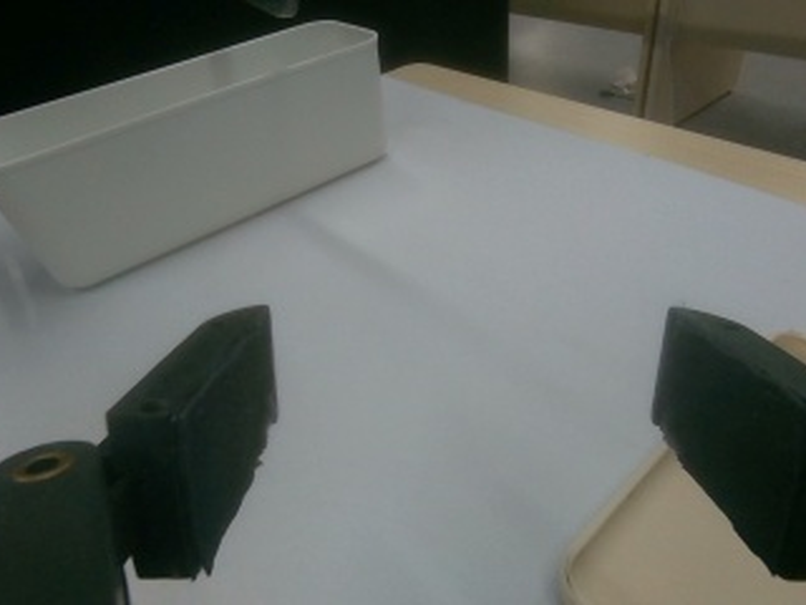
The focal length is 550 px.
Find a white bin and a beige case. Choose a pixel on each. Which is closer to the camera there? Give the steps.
White bin: pixel (122, 170), depth: about 33.6 cm
Beige case: pixel (661, 553), depth: about 19.5 cm
Compare the depths: 19.5 < 33.6
Answer: beige case
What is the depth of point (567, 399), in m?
0.252
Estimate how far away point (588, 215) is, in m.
0.362
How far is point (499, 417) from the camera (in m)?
0.248
